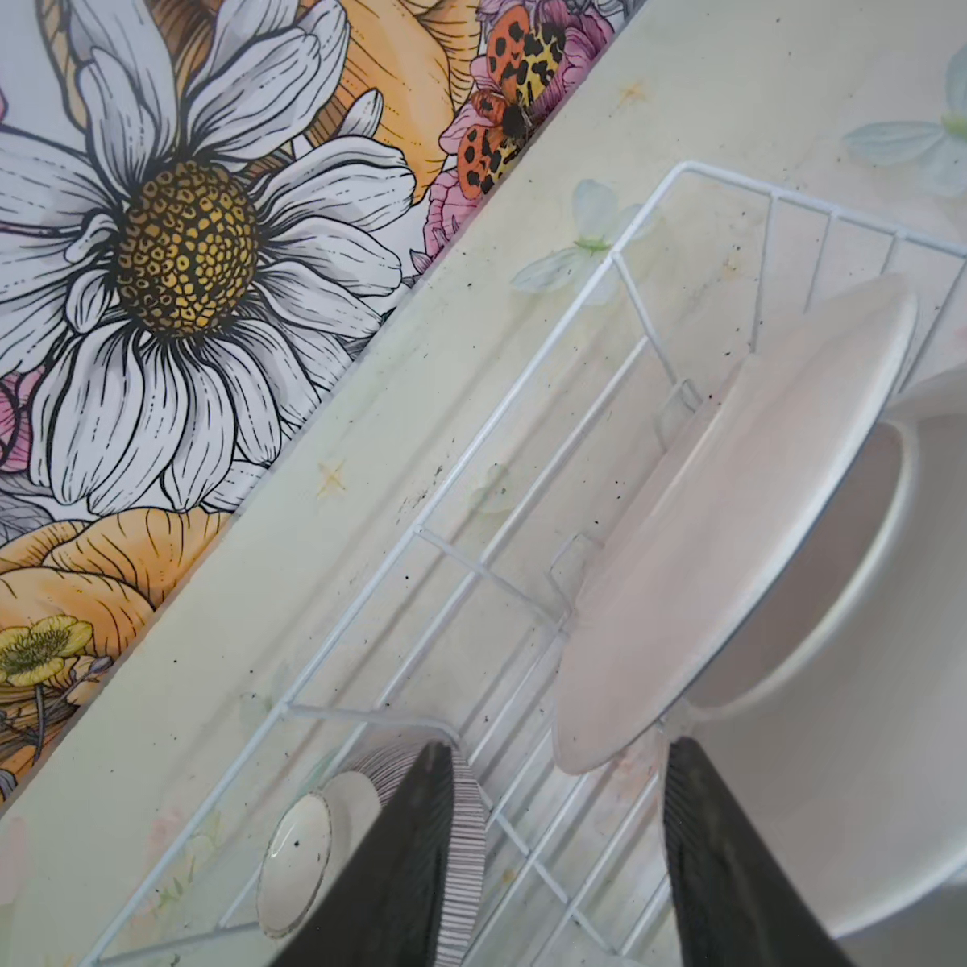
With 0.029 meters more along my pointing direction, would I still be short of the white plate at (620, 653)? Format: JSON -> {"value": true}
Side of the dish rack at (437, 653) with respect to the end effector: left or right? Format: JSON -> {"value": "left"}
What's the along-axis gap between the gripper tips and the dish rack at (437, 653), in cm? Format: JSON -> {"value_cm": 18.6}
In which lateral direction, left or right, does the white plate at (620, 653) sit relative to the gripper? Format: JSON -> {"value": "right"}
